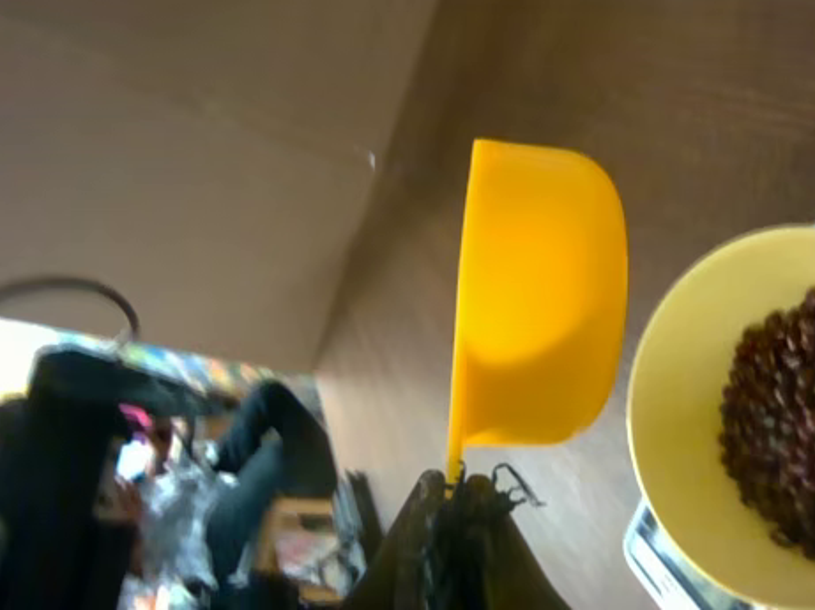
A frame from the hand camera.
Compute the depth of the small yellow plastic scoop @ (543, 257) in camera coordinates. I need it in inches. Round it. Approx. 4in.
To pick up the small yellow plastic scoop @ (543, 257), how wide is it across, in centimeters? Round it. Approx. 3cm.
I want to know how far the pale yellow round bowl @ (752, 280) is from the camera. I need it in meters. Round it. Approx. 0.22m.
